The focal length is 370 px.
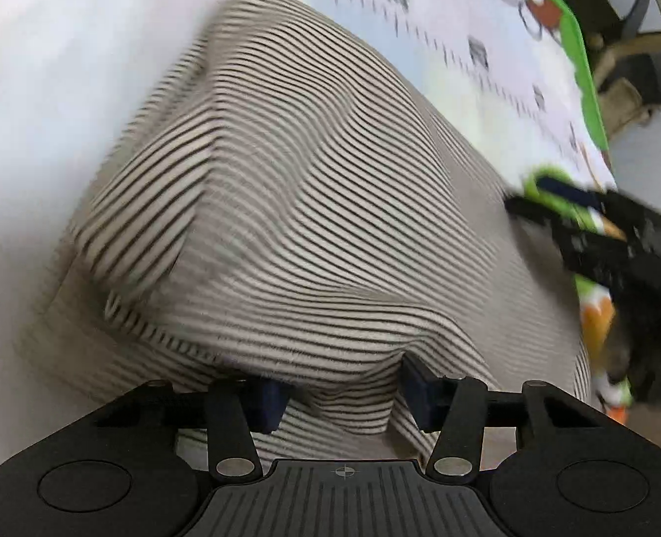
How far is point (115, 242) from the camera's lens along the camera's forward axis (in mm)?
86

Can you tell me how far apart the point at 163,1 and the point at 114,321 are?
14.9 cm

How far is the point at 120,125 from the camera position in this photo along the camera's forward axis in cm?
11.8

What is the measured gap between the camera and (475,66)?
269mm

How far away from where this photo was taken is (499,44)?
30.4 centimetres

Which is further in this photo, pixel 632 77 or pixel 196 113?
pixel 632 77

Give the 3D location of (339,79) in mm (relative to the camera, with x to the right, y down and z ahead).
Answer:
(3, -82, 144)

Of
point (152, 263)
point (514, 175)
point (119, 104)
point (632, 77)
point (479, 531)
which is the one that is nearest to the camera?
point (479, 531)

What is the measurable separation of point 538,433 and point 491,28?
1.302ft

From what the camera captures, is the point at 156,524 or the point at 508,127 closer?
the point at 156,524

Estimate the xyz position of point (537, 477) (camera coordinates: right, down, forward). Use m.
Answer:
(0.038, 0.039, 0.052)

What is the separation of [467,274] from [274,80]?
124 millimetres

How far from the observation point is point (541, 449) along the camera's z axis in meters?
0.059

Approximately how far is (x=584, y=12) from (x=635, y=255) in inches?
31.49

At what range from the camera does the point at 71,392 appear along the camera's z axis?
10.3 centimetres

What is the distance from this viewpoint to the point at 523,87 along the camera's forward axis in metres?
0.313

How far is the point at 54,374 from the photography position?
0.329 ft

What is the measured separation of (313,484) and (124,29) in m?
0.181

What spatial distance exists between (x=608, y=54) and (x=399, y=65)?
809mm

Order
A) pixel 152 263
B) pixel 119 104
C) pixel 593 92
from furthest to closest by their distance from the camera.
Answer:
pixel 593 92 → pixel 119 104 → pixel 152 263

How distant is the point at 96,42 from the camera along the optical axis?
0.112 m

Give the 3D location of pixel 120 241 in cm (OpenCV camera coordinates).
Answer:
(-5.6, -0.7, 8.6)

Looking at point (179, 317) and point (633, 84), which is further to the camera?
point (633, 84)
